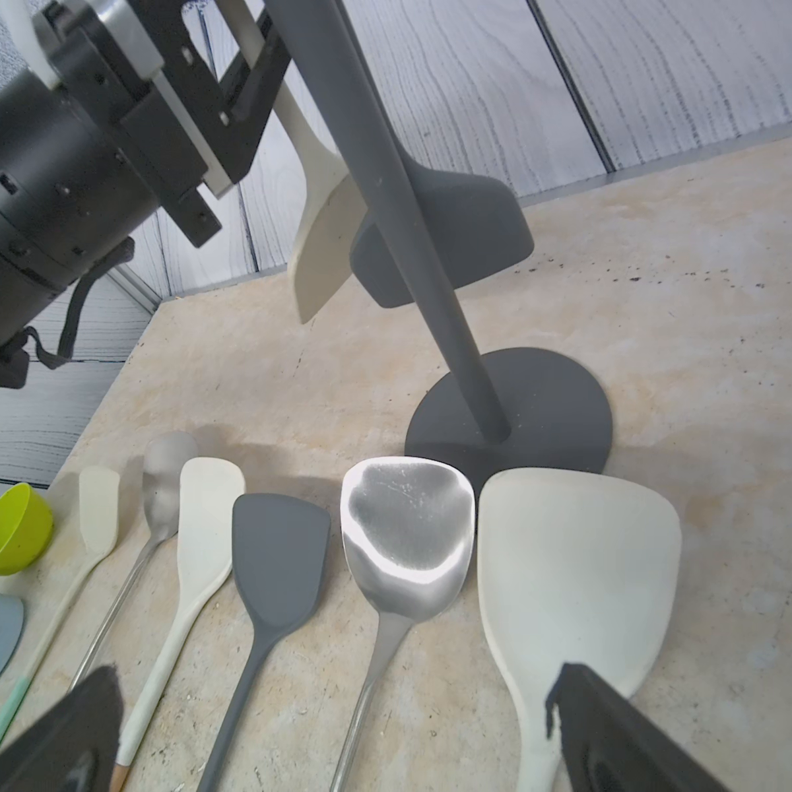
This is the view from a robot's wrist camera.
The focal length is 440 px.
distance from camera to the spatula at column 577, row 534?
22cm
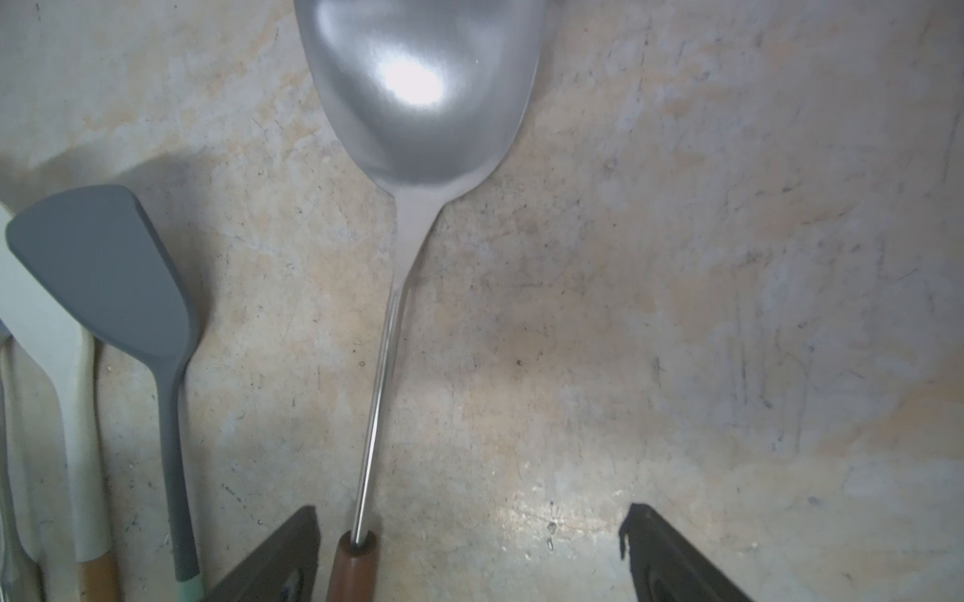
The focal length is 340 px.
distance from camera to the grey spatula at column 85, row 241?
17cm
